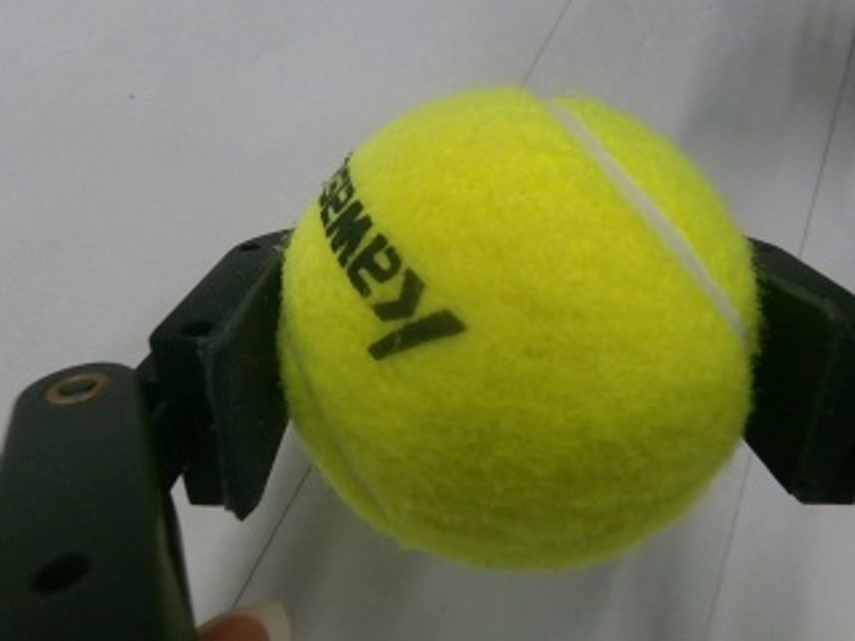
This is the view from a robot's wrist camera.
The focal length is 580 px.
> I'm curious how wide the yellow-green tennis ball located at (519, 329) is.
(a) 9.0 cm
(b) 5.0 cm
(b)
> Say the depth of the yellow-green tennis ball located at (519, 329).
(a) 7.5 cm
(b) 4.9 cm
(b)
